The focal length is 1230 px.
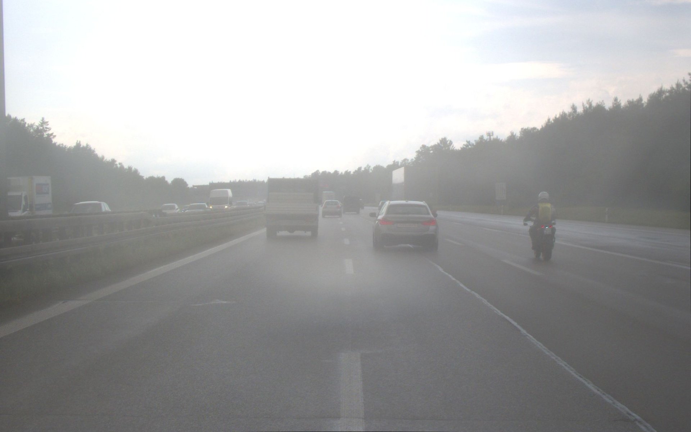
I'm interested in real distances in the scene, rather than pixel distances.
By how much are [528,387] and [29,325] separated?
7139mm

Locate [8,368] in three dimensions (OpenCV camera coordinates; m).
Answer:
(-3.04, 1.41, 11.20)

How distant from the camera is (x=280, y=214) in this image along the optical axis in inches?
1782

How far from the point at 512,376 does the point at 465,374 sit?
48 centimetres

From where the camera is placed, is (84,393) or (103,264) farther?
(103,264)

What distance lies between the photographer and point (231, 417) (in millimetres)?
8898

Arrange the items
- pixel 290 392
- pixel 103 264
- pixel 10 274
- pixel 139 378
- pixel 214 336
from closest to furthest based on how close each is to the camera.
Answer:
pixel 290 392
pixel 139 378
pixel 214 336
pixel 10 274
pixel 103 264

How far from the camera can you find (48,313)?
16.8 metres

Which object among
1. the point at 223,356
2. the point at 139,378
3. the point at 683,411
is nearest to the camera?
the point at 683,411

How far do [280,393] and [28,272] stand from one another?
40.0ft

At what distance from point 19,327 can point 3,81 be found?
9.17 meters

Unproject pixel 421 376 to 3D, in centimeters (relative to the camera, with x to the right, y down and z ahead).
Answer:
(69, 143, 1078)

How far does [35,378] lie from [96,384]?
68cm

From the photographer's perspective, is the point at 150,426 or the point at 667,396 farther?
the point at 667,396

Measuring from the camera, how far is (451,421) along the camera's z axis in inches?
337

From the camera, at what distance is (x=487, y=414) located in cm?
900

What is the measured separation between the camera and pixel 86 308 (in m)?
17.4

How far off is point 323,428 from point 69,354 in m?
4.68

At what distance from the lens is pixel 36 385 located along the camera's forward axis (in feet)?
33.4

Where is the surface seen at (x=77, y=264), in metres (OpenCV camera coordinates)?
(-5.31, 1.05, 24.62)

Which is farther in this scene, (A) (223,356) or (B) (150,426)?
(A) (223,356)

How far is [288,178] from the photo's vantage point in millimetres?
47999

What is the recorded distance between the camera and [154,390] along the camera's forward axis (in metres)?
10.1
